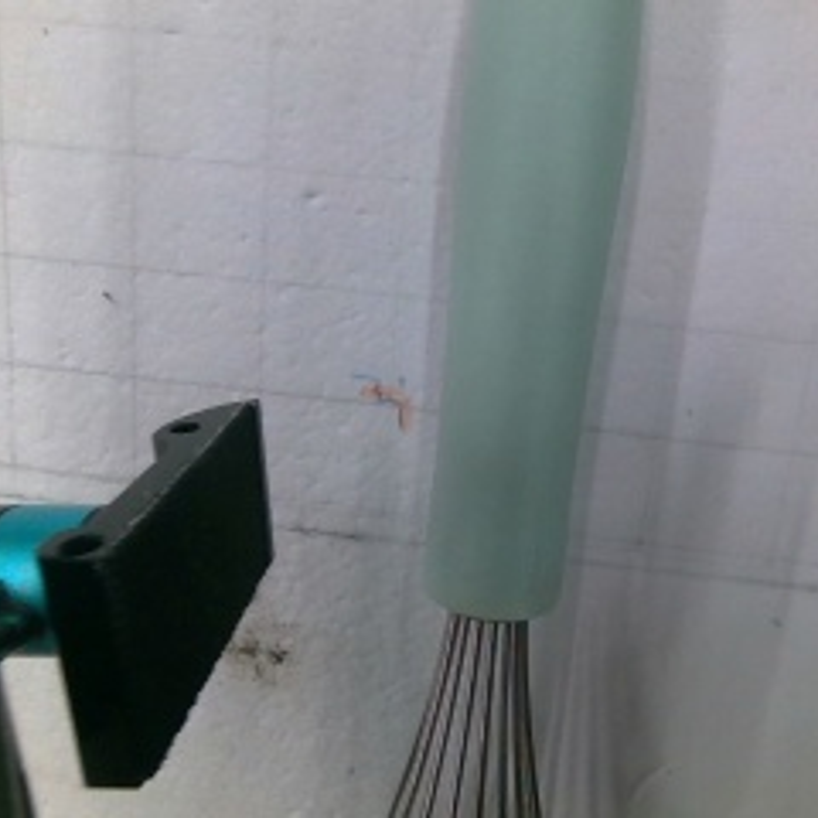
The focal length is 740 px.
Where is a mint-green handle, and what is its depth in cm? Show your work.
Location: (553, 46)
Opposite edges: (450, 297), (596, 313)
Apparent size = sqrt((596 - 450)^2 + (313 - 297)^2) = 147 px
Physical size ≈ 2.5 cm
Depth = focal length * physical size / apparent size = 740 * 2.5 / 147 = 12.6 cm
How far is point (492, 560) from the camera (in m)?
0.135
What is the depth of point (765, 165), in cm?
12.0
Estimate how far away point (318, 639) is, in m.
0.141
